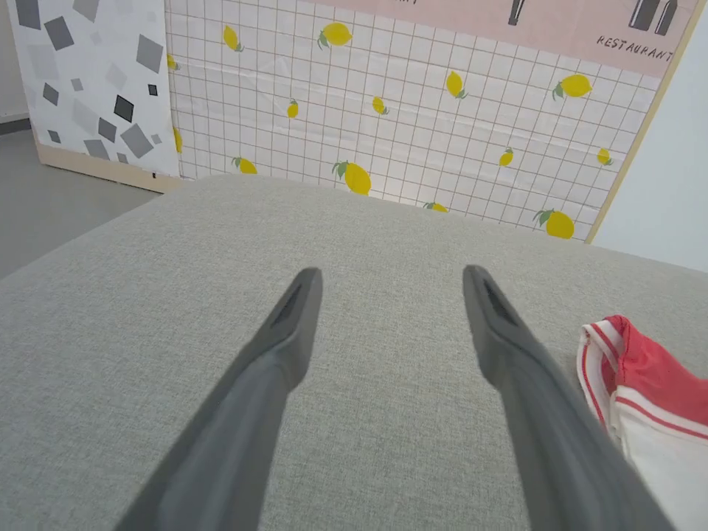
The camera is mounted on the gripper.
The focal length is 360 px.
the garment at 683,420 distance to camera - 0.212 meters
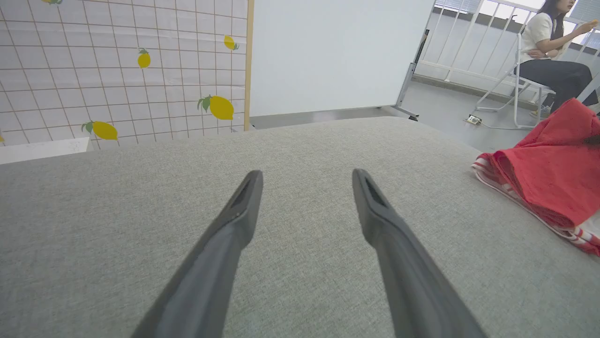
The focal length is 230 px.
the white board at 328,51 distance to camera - 1.077 meters
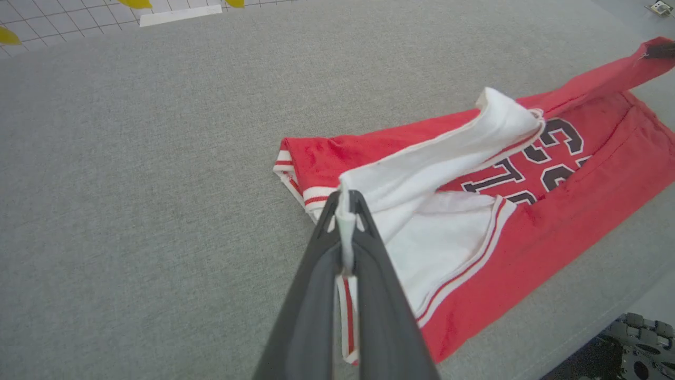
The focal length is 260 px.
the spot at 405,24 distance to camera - 0.333 meters
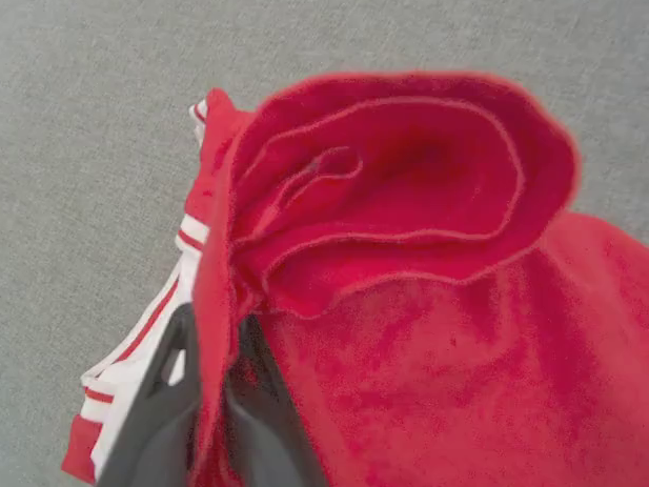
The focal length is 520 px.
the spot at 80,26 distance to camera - 0.329 meters
